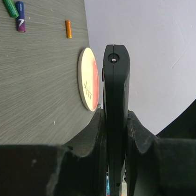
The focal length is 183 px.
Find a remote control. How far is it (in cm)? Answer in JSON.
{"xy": [116, 82], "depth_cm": 8.5}
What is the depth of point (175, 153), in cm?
3.4
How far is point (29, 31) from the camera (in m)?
0.293
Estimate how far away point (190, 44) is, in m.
0.681
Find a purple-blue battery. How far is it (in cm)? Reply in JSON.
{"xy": [20, 17], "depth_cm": 26.2}
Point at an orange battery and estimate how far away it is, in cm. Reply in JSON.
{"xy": [68, 28], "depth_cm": 45.0}
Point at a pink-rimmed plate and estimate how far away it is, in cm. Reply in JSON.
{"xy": [90, 78], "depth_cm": 61.3}
